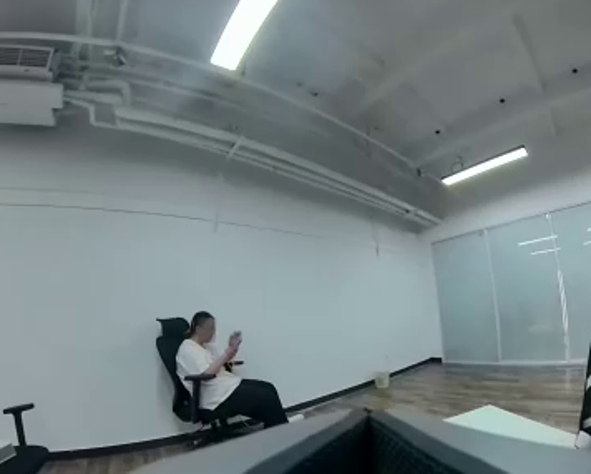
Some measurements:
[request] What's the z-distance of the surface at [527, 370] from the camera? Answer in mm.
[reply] 2177 mm
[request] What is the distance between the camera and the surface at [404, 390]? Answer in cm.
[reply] 251.0 cm
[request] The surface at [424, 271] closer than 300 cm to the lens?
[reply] No
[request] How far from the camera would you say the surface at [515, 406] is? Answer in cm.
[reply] 137.6 cm
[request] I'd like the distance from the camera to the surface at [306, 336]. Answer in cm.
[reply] 270.7 cm
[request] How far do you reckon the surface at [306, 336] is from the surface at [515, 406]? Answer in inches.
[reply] 92.3 in
